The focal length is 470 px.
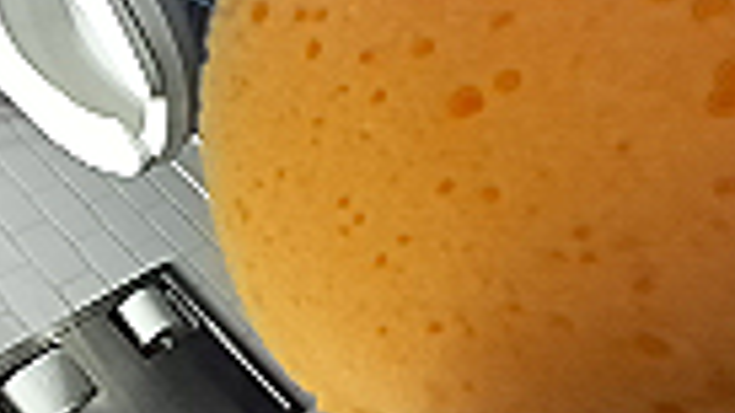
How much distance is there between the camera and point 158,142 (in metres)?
0.69

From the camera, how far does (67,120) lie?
781 millimetres

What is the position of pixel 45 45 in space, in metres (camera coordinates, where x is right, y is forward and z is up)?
(-0.533, 0.799, 0.267)

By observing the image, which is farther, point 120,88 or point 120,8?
point 120,88

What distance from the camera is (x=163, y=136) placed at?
68.2cm

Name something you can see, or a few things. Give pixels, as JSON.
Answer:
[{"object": "sponge", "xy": [523, 195]}]

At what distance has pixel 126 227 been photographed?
113.6 centimetres

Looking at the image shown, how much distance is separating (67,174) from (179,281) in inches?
15.18

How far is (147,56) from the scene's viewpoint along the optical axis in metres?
0.61

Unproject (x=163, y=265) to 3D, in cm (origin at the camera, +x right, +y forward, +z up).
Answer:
(-47.3, 110.2, -13.8)

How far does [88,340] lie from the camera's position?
3.124 ft

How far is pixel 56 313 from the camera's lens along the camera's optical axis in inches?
37.50

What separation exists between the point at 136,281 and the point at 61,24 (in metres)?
0.53

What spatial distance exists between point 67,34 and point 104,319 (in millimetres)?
556

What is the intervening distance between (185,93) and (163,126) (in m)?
0.06

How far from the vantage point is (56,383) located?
0.85 metres
